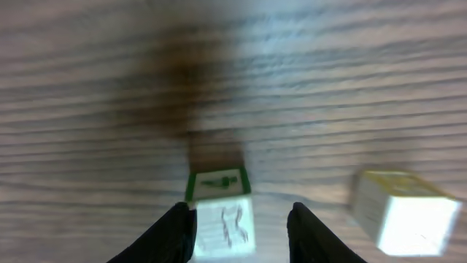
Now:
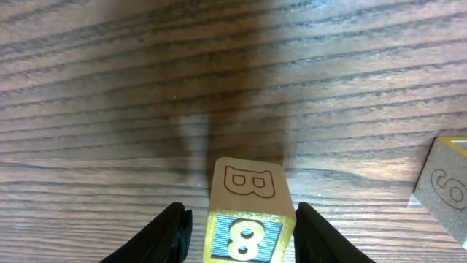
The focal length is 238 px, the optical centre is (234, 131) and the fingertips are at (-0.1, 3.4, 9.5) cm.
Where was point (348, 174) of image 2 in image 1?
[301, 197]
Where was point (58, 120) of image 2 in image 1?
[69, 146]
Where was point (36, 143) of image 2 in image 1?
[44, 165]
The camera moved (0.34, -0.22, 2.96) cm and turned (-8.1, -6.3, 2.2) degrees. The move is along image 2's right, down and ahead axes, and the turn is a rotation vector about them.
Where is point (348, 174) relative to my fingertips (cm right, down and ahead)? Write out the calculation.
Match in image 1: (301, 197)
Lens distortion: small
With the camera's turn undone = (301, 197) rotated by (8.1, 6.3, -2.2) degrees = (330, 161)
Parallax in x = 330 - 348 = -18 px
Pixels from centre = 330 - 234 = 96 px
Depth = (focal length · move right - pixels from centre · move ahead) / parallax = (238 · 0.34 - 96 · 2.96) / (-18) = (80.92 - 284.16) / (-18) = -203.24 / (-18) = 11.3 cm
Right of the camera = (x - centre x) · depth / focal length = (348 - 234) · 11.3 / 238 = 5.4 cm
Down from the camera = (y - centre y) · depth / focal length = (174 - 131) · 11.3 / 238 = 2.0 cm
Offset = (right, down, depth) - fingertips = (5.4, 2.0, 11.3) - (-0.1, 3.4, 9.5) = (5.5, -1.4, 1.8) cm
Between the fingers? no
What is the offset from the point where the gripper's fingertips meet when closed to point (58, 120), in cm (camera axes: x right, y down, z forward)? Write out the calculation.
Match in image 1: (69, 146)
Lens distortion: small
With the camera's turn undone = (69, 146) rotated by (8.1, 6.3, -2.2) degrees = (105, 118)
Parallax in x = 105 - 58 = 47 px
Pixels from centre = 105 - 234 = -129 px
Depth = (focal length · move right - pixels from centre · move ahead) / parallax = (238 · 0.34 - (-129) · 2.96) / 47 = (80.92 - (-381.84)) / 47 = 462.76 / 47 = 9.8 cm
Right of the camera = (x - centre x) · depth / focal length = (58 - 234) · 9.8 / 238 = -7.2 cm
Down from the camera = (y - centre y) · depth / focal length = (120 - 131) · 9.8 / 238 = -0.5 cm
Offset = (right, down, depth) - fingertips = (-7.2, -0.5, 9.8) - (-0.1, 3.4, 9.5) = (-7.1, -3.9, 0.3) cm
Between the fingers? no
